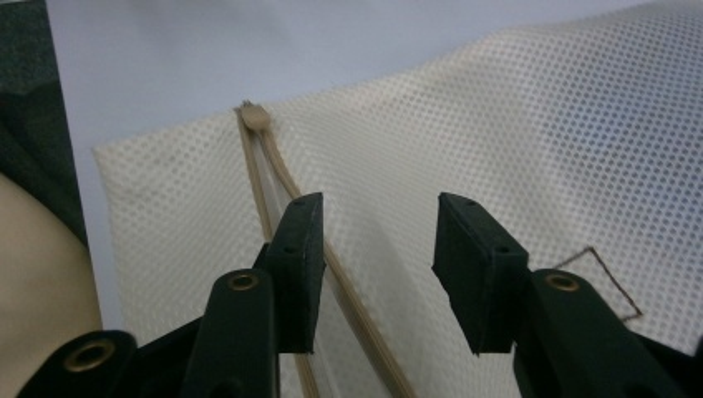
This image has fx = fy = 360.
Seen from the camera, which is farther off, the surface at (561, 63) or the surface at (385, 287)? Answer: the surface at (561, 63)
depth from camera for the surface at (483, 364)
Report lengths in inches. Round it. Answer: 6 in
Is the surface at (295, 141) nearer to the camera than the surface at (567, 320), or the other way round? Answer: the surface at (567, 320)
need distance the surface at (567, 320) to the surface at (295, 141)
Report lengths in inches. Round it. Answer: 6 in
Can you tell how far the surface at (20, 314) is from the camera in inches? Round it. Answer: 7 in
From the camera, how far is the surface at (536, 232) in inches? Round it. Answer: 7 in
Determine the distance from the surface at (561, 63) to the surface at (20, 314). Report lengths in inches. Round it. Answer: 12 in
